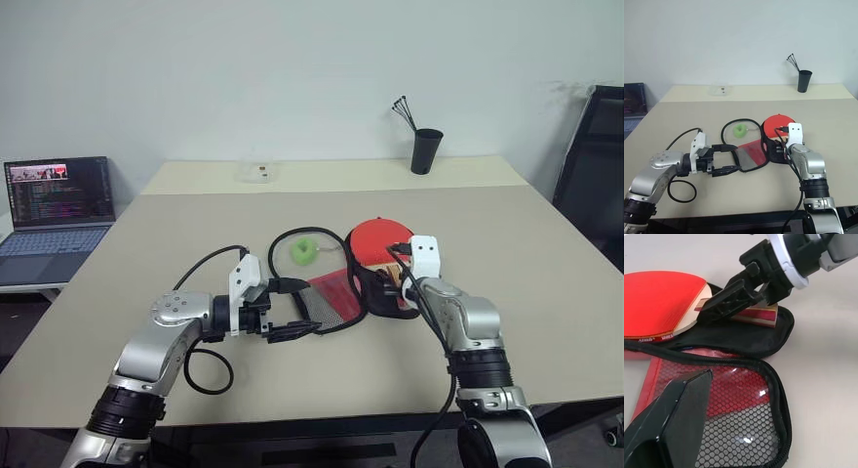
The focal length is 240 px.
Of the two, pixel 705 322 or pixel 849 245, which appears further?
pixel 705 322

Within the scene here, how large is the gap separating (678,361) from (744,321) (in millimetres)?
93

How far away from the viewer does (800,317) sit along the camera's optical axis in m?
0.311

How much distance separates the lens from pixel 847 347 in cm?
26.2

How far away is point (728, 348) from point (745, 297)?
0.055 meters

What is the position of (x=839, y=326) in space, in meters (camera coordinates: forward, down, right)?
(0.293, -0.032, 0.126)

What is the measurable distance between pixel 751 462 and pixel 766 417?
1.51 inches

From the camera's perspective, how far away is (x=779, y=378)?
0.214m

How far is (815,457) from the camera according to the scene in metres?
0.174

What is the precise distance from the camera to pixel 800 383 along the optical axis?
0.757 feet

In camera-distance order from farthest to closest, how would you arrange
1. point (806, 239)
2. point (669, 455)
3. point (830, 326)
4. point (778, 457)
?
point (830, 326)
point (806, 239)
point (778, 457)
point (669, 455)

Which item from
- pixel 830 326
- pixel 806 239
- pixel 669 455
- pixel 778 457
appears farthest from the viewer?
pixel 830 326

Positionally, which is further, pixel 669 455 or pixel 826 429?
pixel 826 429

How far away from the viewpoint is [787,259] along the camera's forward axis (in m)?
0.220

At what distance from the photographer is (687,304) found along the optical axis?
0.295 m

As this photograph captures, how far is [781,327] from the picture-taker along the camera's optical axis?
0.279 m

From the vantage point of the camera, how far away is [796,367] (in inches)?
9.71

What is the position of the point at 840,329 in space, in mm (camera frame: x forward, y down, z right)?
(287, -27, 124)

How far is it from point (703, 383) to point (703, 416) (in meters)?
0.012

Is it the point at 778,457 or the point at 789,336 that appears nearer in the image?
the point at 778,457

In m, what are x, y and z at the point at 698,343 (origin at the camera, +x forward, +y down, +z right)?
(0.251, -0.007, -0.043)

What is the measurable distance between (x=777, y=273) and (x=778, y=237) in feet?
0.108

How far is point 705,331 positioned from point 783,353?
91 mm
